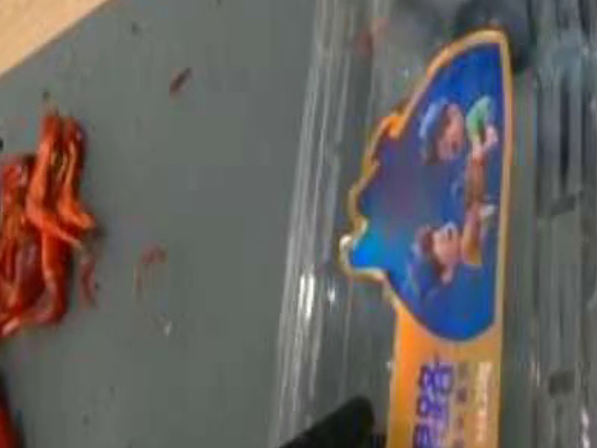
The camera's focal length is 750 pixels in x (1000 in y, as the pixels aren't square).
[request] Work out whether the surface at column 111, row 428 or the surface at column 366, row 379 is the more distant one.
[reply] It's the surface at column 111, row 428.
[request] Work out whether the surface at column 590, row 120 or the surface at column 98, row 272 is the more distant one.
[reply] It's the surface at column 98, row 272.
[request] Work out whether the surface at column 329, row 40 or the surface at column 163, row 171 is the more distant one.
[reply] It's the surface at column 163, row 171.
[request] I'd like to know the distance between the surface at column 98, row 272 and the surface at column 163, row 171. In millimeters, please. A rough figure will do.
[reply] Around 54 mm, point to point.
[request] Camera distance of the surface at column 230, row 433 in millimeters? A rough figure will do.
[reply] I'd estimate 285 mm.
